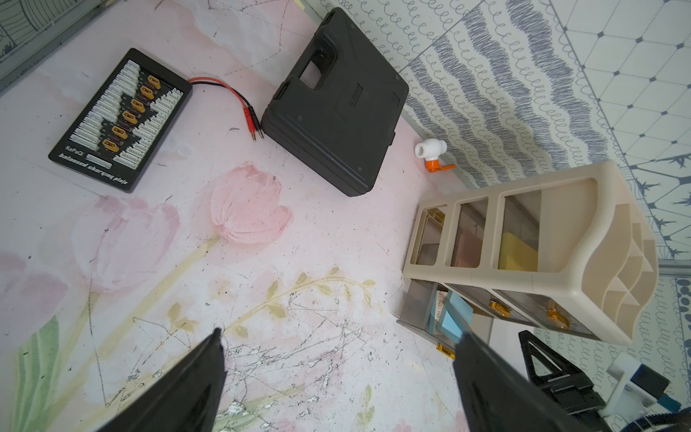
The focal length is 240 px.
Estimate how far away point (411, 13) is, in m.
0.404
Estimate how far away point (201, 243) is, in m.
0.302
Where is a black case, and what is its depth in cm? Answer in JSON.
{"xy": [332, 123], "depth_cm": 35.0}
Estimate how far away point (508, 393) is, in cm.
6.8
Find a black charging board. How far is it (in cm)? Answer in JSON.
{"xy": [113, 137], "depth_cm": 25.8}
